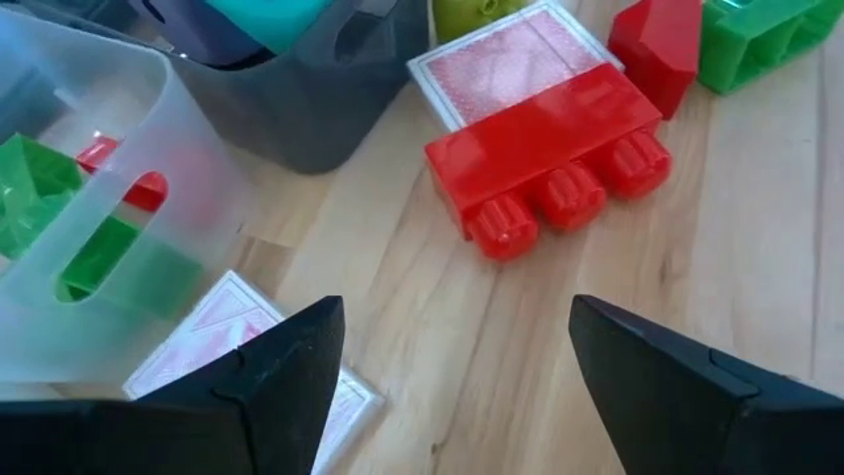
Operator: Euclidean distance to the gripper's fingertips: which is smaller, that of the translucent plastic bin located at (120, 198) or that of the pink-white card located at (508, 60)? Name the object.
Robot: The translucent plastic bin
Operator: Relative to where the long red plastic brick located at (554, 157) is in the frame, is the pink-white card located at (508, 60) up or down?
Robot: Up
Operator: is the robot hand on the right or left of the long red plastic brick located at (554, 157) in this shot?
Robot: Left
